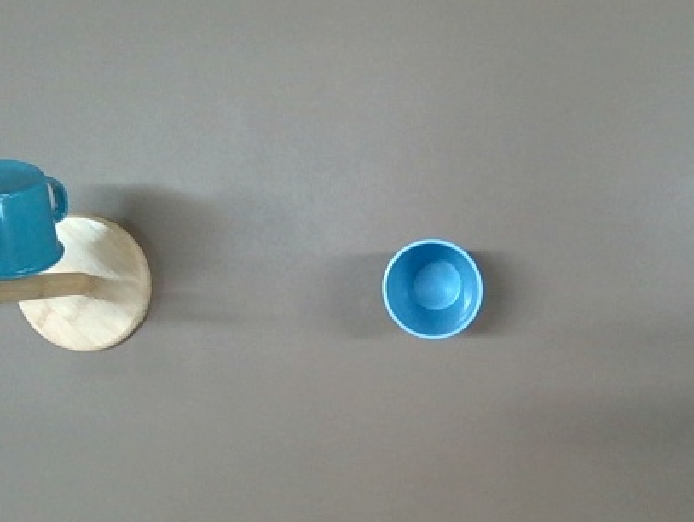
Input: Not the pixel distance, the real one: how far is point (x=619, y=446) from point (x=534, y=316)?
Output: 6 in.
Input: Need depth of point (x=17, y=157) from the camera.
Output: 27 in.
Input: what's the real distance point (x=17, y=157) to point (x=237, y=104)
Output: 9 in.
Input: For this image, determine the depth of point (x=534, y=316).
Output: 24 in.
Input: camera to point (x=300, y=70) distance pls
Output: 25 in.
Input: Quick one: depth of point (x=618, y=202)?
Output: 23 in.
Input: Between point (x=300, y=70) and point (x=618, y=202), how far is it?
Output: 12 in.
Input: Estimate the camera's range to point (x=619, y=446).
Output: 23 in.
